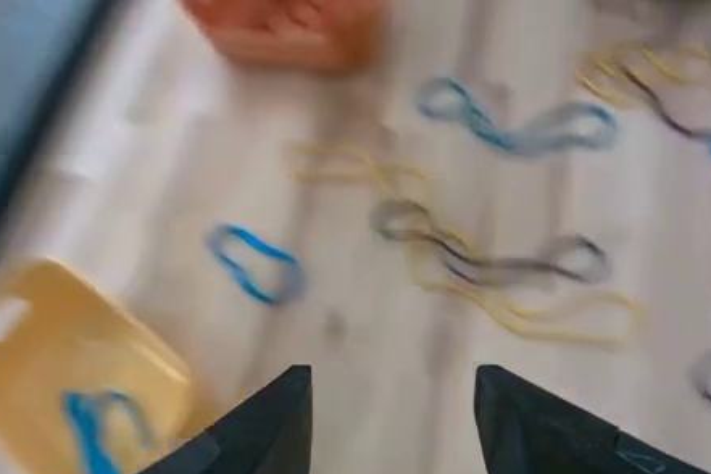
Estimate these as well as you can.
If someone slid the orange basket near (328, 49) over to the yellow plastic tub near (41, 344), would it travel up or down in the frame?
Down
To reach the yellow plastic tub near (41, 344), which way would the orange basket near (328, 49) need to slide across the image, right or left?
Left
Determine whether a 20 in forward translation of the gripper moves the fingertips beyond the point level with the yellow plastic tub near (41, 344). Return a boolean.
True
